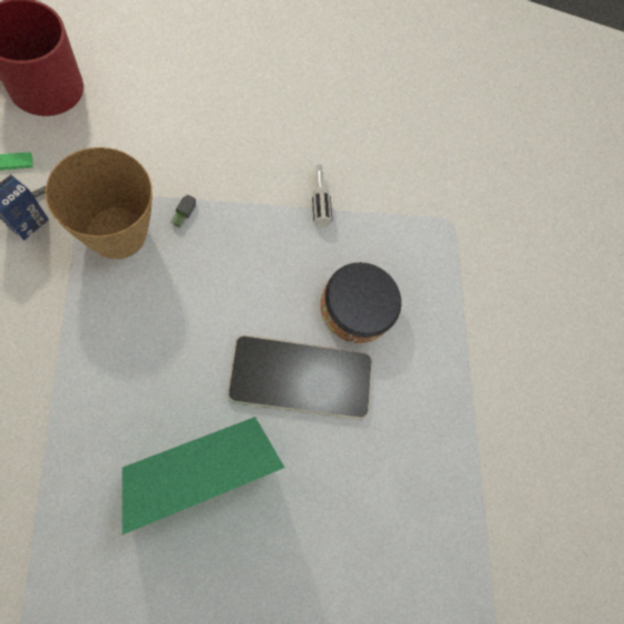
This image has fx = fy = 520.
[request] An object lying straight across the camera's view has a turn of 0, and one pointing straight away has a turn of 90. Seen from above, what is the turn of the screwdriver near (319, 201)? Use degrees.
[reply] 87 deg.
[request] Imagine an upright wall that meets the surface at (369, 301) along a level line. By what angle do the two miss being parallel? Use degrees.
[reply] 90 deg.
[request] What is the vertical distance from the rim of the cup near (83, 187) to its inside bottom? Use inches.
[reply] 3 in.
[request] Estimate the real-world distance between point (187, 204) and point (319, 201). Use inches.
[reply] 6 in.
